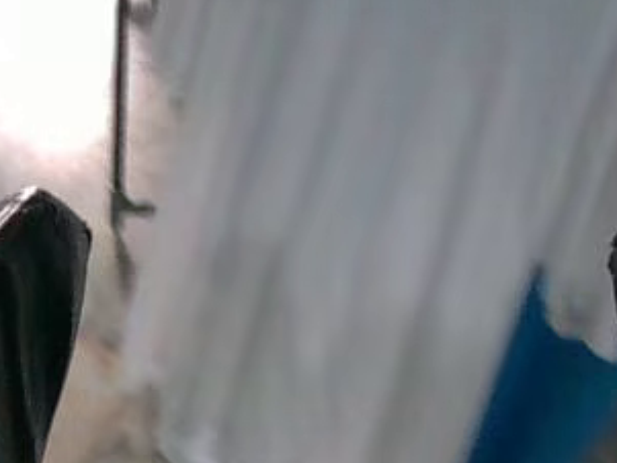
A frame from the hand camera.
1. What depth would a depth sensor at the camera report for the surface at <224, 101>?
27.5 inches.
2. What's the camera's distance to the surface at <187, 400>?
34.6 inches.
3. What's the camera depth reading for the surface at <517, 70>?
21.6 inches.
4. Any idea how far the surface at <290, 109> is from the surface at <253, 130>?
1.7 inches.
5. What's the z-distance of the surface at <290, 109> from the camera?
26.0 inches.
6. Say the depth of the surface at <568, 232>.
23.5 inches.
7. How far from the camera would you say the surface at <253, 130> is?
27.1 inches.
